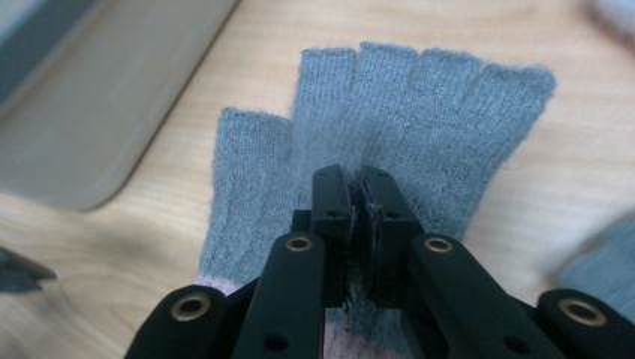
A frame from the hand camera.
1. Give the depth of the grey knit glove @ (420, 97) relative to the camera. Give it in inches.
5.4
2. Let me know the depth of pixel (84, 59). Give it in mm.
154
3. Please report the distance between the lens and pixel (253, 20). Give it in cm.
24.7
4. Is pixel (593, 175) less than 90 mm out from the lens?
no
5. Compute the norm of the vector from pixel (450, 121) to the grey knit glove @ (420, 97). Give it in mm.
18
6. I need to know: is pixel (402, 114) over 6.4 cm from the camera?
yes
